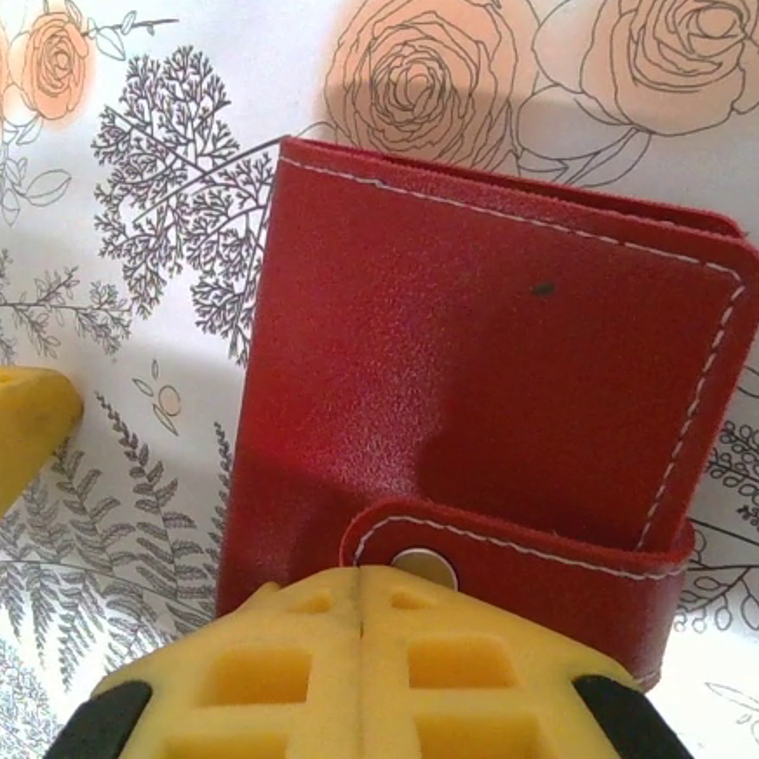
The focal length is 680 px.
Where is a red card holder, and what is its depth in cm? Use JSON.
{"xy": [495, 368], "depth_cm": 9.3}
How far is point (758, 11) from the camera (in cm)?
8.7
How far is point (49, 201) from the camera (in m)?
0.178
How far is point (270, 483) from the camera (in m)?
0.122
